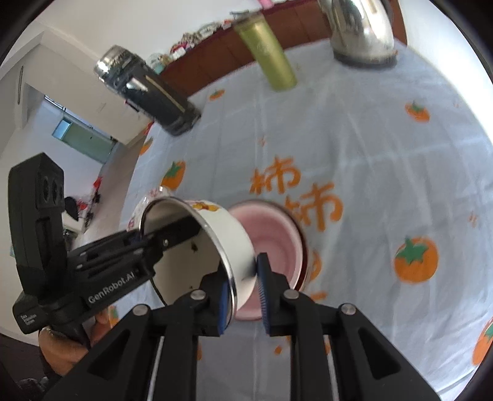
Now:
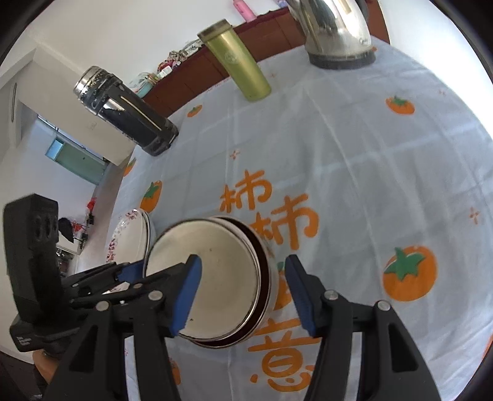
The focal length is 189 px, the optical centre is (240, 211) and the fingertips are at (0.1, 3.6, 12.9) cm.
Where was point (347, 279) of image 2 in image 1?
[364, 260]
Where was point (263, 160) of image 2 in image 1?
[291, 149]
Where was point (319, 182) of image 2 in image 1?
[344, 174]
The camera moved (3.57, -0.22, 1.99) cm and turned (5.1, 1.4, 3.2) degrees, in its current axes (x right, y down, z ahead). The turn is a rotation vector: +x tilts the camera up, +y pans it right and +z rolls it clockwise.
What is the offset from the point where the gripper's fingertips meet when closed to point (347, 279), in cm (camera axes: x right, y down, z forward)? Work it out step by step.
In image 1: (364, 260)
Lens distortion: too large to triangulate
Depth ≈ 15.0 cm
Right of the camera ≈ 10.1 cm
Down from the camera ≈ 6.4 cm
From the fingertips = (right, down, depth) - fingertips = (10.1, 6.4, 15.0) - (0.1, 3.6, 12.9) = (10.0, 2.8, 2.1) cm
Between the fingers? no
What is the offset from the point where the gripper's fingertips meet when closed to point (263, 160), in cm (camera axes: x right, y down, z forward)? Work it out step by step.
In image 1: (291, 149)
Lens distortion: too large to triangulate
Depth ≈ 26.5 cm
Right of the camera ≈ 3.2 cm
Down from the camera ≈ -7.3 cm
From the fingertips = (right, down, depth) - fingertips = (3.2, -7.3, 26.5) - (0.1, 3.6, 12.9) = (3.1, -10.9, 13.6) cm
Between the fingers? no
